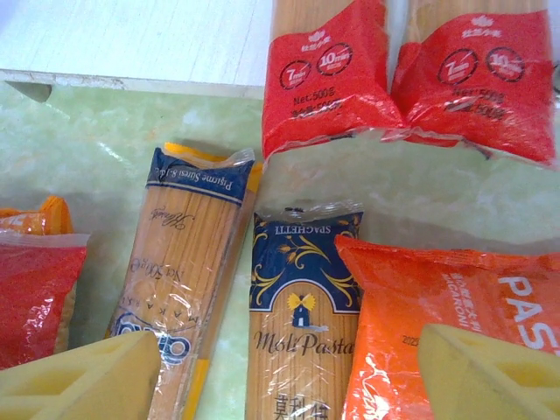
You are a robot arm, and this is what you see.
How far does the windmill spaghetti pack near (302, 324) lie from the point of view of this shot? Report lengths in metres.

Roughly 0.22m.

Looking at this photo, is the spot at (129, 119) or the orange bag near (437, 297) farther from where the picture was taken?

The spot at (129, 119) is farther.

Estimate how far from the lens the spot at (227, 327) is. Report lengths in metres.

Somewhere near 0.26m.

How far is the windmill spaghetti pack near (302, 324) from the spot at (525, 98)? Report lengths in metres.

roughly 0.18m

